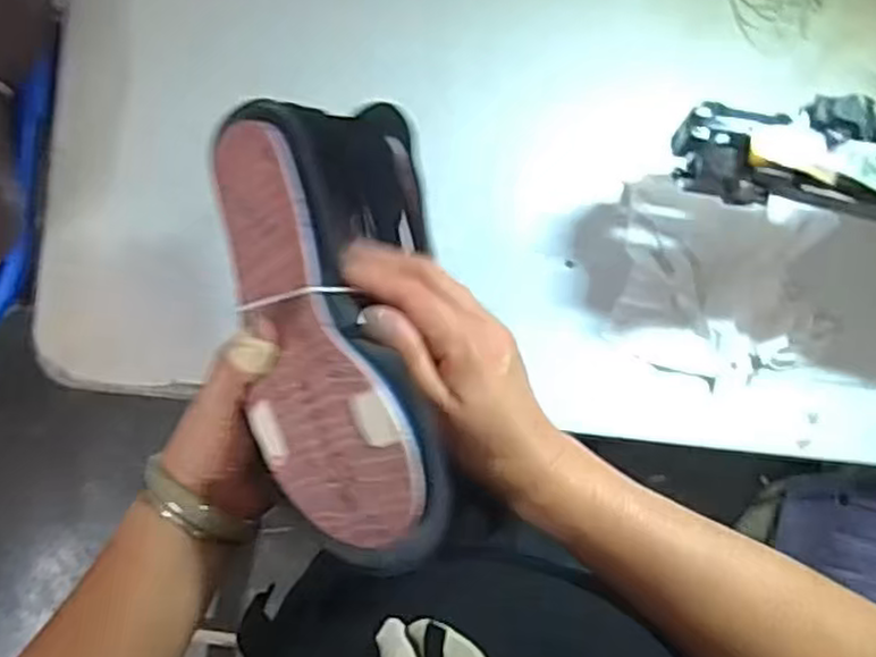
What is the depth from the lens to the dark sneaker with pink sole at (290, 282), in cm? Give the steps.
Edges: (310, 107), (374, 570)
Physical size across the line of sight ≈ 25.6 cm
Apparent size = √((374 − 310)² + (570 − 107)²) = 467 px
Focal length ≈ 790 px
Depth = focal length × physical size / apparent size = 790 × 25.6 / 467 = 43.3 cm
